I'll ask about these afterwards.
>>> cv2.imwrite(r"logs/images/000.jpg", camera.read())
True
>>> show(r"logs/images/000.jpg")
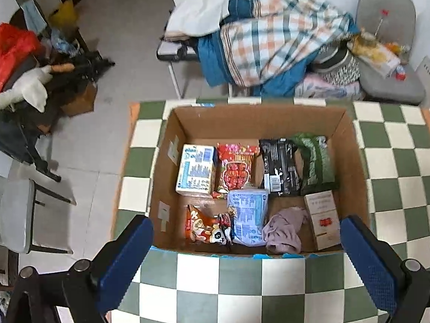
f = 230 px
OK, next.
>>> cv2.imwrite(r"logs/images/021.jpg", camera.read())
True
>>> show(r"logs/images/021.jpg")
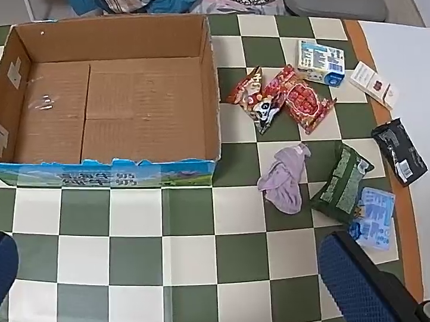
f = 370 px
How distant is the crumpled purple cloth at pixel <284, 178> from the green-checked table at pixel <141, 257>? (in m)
About 0.237 metres.

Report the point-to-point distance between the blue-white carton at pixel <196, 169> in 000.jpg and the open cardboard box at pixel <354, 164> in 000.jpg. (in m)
roughly 0.274 metres

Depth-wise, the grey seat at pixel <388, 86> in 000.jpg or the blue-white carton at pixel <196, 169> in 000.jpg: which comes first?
The blue-white carton.

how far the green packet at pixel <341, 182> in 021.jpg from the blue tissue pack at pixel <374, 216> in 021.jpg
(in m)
Somewhere around 0.077 metres.

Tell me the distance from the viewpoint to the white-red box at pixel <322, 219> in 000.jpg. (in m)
About 0.379 metres.

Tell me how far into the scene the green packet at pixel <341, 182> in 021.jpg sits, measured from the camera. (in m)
Approximately 0.508 metres.

